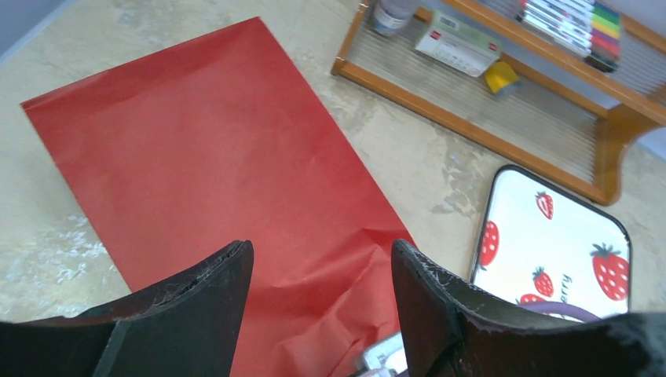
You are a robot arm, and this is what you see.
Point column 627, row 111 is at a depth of 0.564 m.
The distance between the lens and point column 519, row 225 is 0.498 m.
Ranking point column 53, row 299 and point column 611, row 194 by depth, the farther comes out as point column 611, row 194.
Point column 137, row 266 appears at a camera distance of 0.336 m.
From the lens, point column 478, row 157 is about 0.518 m away.
